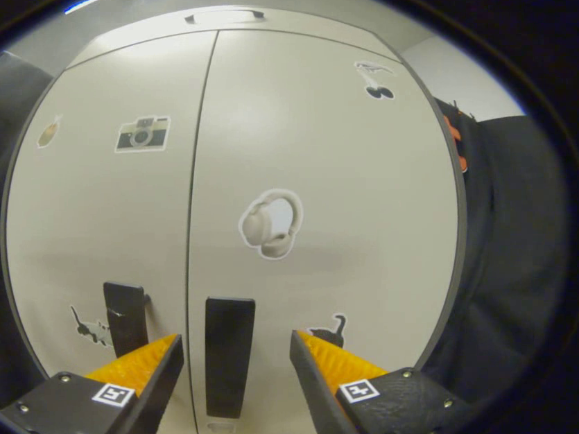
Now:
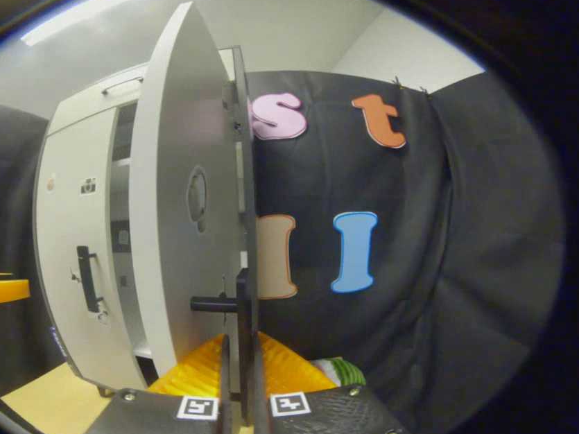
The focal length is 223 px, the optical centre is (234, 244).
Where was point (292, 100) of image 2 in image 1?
hidden
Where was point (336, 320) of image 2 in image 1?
hidden
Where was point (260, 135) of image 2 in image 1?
hidden
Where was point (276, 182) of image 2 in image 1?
hidden
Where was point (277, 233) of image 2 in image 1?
hidden
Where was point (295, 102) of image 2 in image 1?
hidden
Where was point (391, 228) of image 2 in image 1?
hidden
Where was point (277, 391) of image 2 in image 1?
on the gripper
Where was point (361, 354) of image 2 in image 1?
hidden
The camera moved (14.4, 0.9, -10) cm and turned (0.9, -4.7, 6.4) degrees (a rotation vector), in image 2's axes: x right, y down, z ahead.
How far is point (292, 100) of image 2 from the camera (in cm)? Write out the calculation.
In image 1: hidden, so can't triangulate
Depth ≈ 52.7 cm
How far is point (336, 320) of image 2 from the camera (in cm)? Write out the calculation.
In image 1: hidden, so can't triangulate
Depth ≈ 62.1 cm
